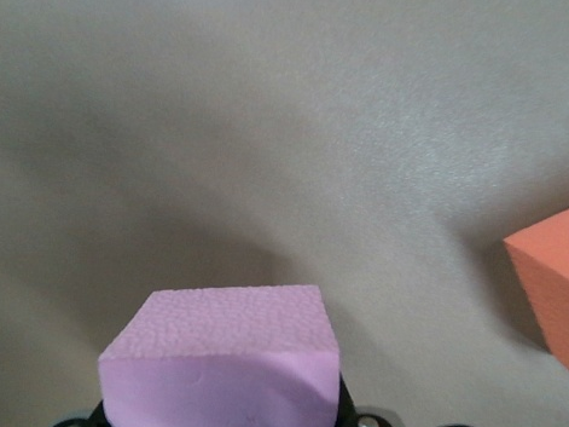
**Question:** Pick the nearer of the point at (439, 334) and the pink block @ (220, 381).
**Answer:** The pink block @ (220, 381).

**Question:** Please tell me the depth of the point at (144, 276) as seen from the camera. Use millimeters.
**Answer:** 202 millimeters.

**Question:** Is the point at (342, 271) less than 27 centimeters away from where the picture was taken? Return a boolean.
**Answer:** True

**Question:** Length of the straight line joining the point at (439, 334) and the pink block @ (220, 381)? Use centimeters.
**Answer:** 12.8 centimeters.

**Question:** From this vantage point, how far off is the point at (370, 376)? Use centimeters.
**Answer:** 20.9 centimeters.

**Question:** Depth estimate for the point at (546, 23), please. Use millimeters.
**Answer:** 181 millimeters.

